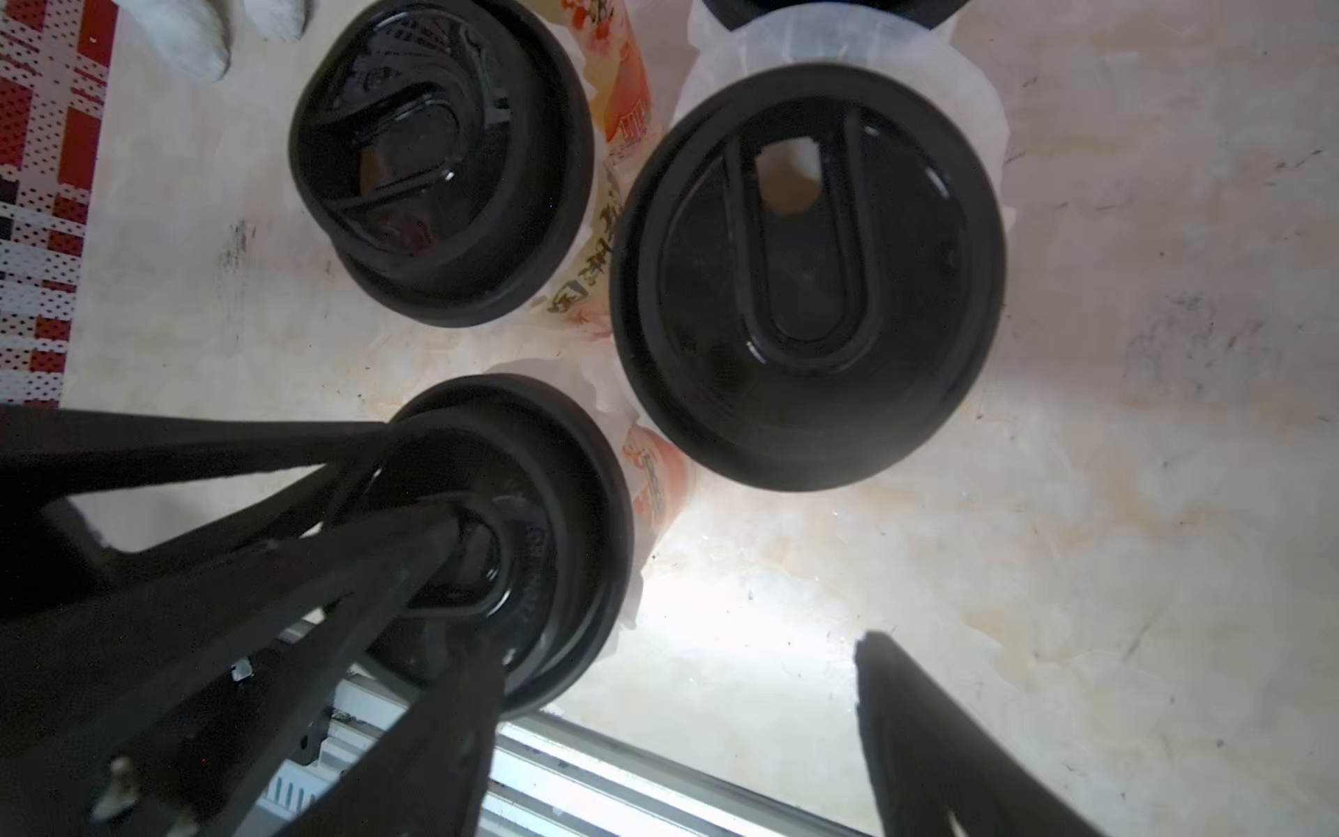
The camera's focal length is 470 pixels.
To grasp the black lid near column 806, row 329, the gripper must open about 8.5 centimeters.
The black lid near column 806, row 329 appears at a camera distance of 10.2 centimeters.
